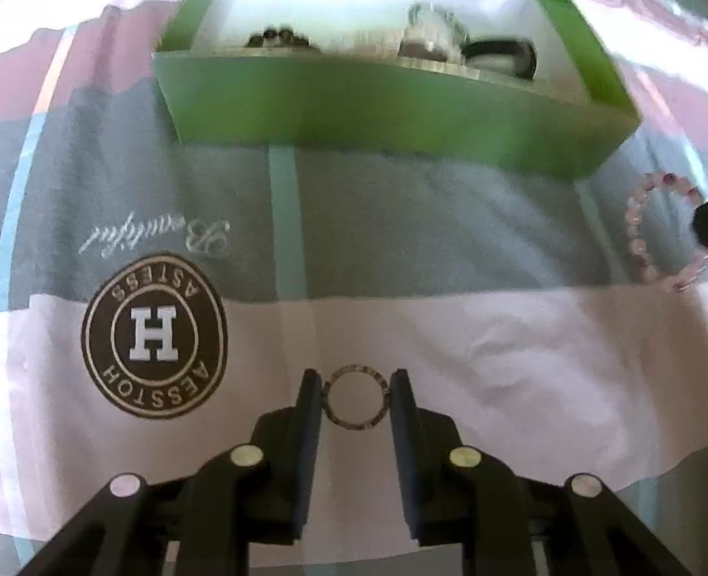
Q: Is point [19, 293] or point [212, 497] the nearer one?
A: point [212, 497]
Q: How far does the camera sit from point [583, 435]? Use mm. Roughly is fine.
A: approximately 193 millimetres
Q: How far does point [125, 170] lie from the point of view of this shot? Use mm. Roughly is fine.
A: approximately 204 millimetres
